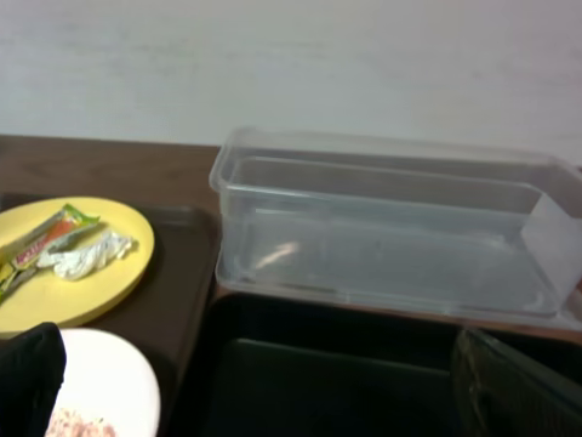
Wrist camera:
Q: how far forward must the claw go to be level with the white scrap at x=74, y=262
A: Approximately 229 mm.
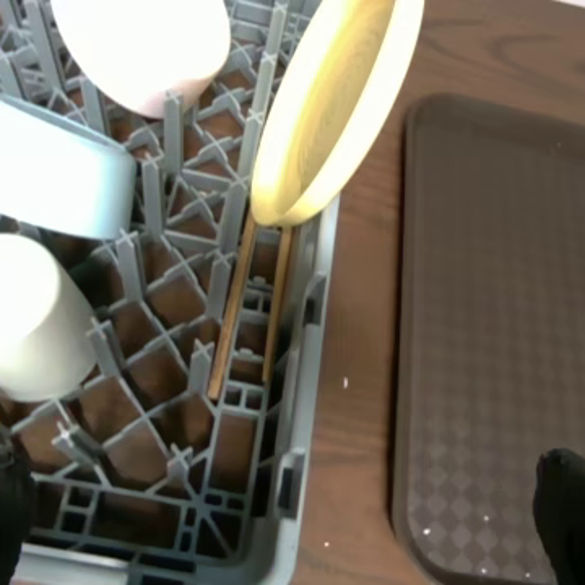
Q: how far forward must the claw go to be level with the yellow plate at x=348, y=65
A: Approximately 306 mm.
